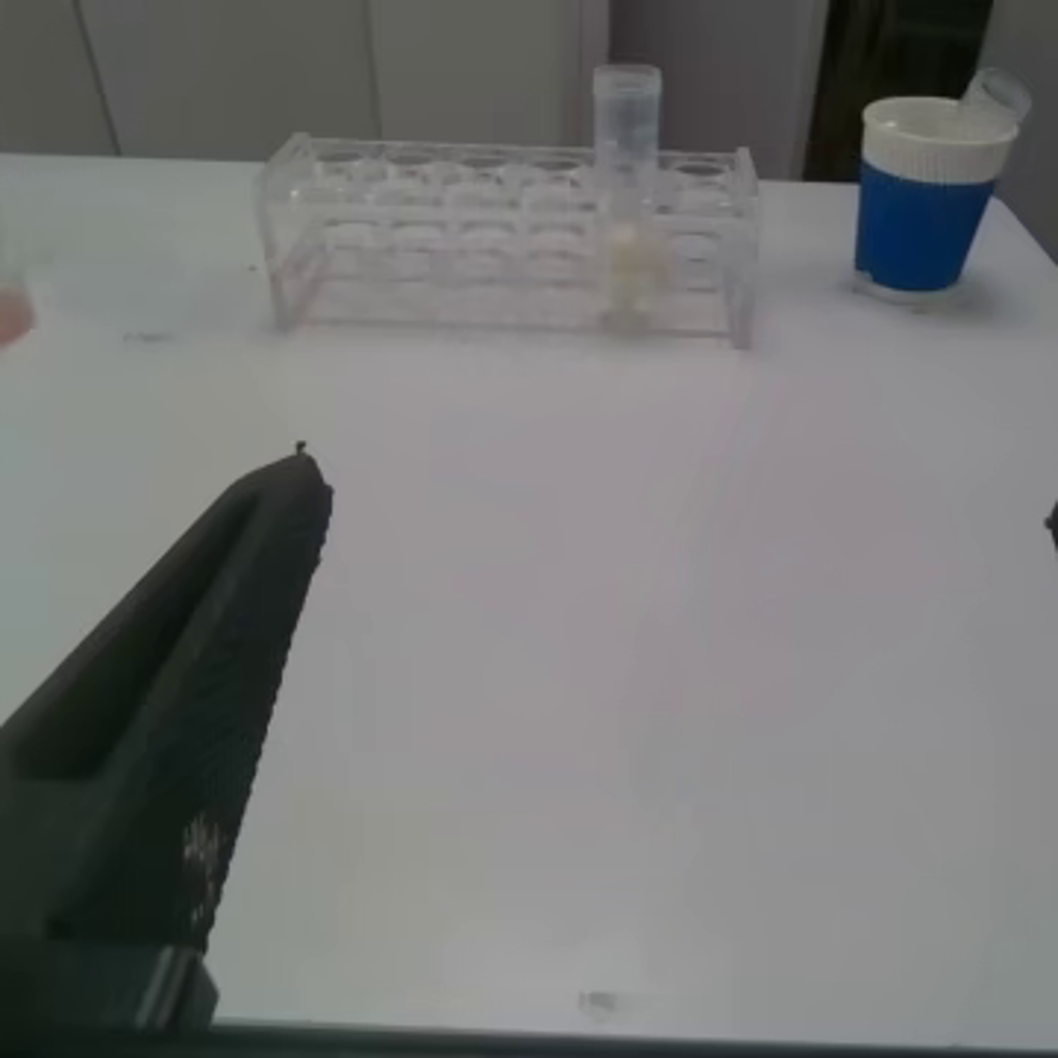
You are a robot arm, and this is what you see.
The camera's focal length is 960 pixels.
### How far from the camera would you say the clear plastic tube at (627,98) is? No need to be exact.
Roughly 438 millimeters.

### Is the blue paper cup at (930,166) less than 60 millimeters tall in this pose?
No.

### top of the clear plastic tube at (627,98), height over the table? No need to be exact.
Roughly 114 millimeters.

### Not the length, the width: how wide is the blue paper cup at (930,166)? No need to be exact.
Roughly 65 millimeters.

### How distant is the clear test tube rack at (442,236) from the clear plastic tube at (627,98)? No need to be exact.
Roughly 111 millimeters.

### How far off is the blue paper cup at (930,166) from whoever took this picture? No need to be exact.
Roughly 472 millimeters.

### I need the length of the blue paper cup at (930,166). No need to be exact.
Roughly 100 millimeters.

